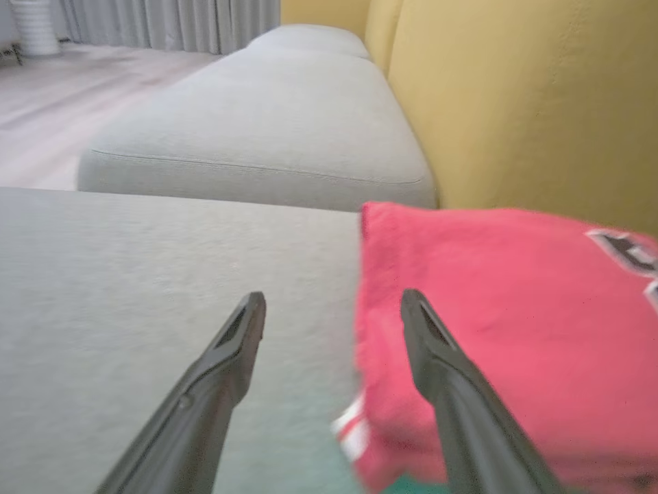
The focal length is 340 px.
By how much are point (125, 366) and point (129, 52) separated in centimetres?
362.5

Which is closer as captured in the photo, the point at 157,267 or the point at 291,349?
the point at 291,349

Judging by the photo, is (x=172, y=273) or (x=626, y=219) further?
(x=626, y=219)

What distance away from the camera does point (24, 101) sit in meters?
1.67

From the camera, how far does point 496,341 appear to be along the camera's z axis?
0.15 metres

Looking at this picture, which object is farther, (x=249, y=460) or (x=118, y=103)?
(x=118, y=103)

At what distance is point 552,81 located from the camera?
1.182ft

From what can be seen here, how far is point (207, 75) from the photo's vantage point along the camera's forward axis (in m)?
0.77

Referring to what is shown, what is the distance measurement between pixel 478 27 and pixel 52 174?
4.143ft

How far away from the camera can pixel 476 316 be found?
15.5 cm

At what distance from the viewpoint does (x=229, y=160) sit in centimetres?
48.2

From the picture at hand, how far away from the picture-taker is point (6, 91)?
1.78 metres

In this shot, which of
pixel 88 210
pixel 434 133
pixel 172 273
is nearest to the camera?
pixel 172 273

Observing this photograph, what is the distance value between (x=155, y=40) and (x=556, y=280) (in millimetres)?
3916

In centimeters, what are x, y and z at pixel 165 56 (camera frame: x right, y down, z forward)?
(-136.1, -158.3, 289.9)

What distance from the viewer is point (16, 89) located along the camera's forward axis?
1822 mm

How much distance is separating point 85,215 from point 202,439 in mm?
274

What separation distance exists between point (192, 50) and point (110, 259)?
3651 millimetres

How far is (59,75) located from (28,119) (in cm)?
90.1

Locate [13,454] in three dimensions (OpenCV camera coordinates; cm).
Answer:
(-12.2, 8.0, 11.8)

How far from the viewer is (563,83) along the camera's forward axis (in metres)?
0.35

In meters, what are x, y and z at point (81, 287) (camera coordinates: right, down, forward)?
(-0.145, 0.024, 0.193)

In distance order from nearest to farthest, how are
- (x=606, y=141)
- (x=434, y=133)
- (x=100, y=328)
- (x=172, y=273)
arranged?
(x=100, y=328) < (x=172, y=273) < (x=606, y=141) < (x=434, y=133)
